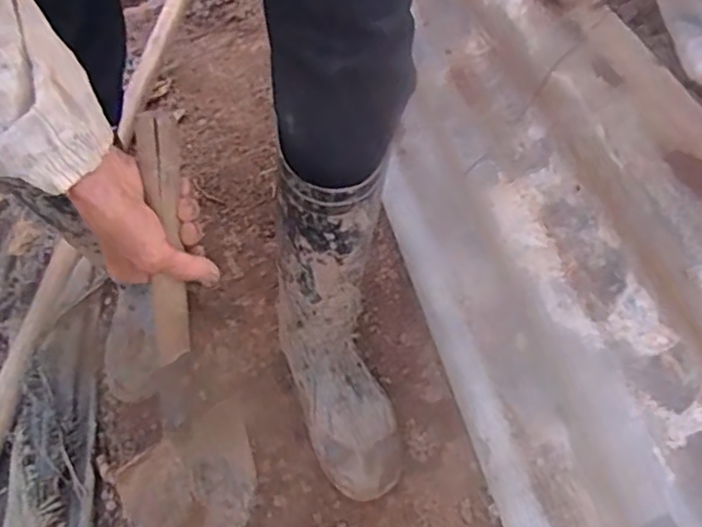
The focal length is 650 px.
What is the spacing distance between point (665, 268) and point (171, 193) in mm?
376

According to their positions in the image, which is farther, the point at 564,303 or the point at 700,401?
the point at 564,303

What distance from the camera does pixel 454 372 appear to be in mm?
691

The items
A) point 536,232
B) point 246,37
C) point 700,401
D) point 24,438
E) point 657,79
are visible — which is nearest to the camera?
point 700,401

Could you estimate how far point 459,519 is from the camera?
647 mm

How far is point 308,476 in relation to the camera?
0.722 m

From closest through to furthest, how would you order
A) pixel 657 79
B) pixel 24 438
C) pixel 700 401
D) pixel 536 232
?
pixel 700 401
pixel 657 79
pixel 536 232
pixel 24 438

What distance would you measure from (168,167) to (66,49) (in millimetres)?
102

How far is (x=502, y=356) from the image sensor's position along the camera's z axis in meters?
0.650

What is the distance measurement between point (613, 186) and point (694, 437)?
0.204 m

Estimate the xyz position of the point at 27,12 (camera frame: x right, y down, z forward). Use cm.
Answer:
(-21.0, -16.4, 42.5)

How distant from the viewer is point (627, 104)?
54.7 centimetres

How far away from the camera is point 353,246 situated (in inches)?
21.93

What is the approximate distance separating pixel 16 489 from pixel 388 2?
2.293 feet

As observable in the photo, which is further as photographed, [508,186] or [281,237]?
[508,186]

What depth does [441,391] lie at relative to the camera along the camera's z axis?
0.713 metres

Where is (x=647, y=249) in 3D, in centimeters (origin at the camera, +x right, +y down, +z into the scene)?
(23.2, -1.1, 51.2)

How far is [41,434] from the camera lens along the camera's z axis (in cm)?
79.4

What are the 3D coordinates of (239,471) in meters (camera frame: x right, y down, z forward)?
(-0.116, 0.217, 0.682)

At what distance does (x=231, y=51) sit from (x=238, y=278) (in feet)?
1.539

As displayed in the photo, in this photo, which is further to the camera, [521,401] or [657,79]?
[521,401]

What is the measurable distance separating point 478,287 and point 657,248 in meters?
0.228

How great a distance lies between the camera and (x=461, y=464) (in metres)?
0.667
